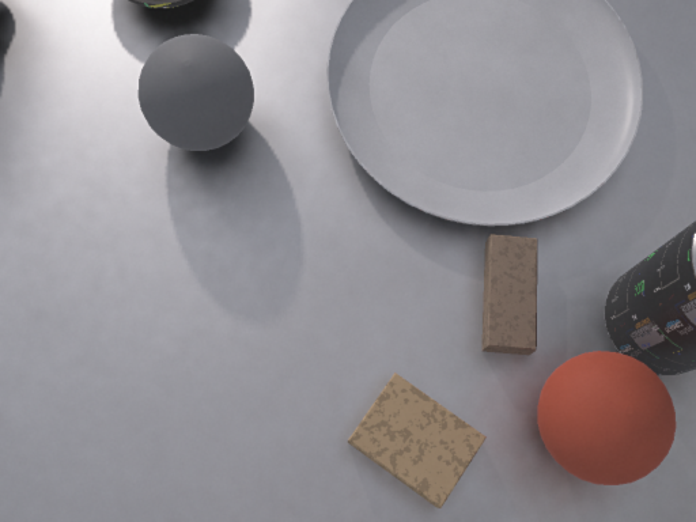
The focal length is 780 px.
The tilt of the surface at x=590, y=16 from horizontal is 26°.
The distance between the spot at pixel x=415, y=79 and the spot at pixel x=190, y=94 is 15.0 centimetres.
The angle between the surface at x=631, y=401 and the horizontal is 8°.
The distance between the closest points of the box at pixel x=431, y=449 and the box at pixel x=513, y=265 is 4.2 centimetres.
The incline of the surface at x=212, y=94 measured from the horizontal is 38°.
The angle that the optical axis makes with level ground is 73°.
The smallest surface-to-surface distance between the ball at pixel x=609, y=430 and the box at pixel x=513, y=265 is 1.7 centimetres.
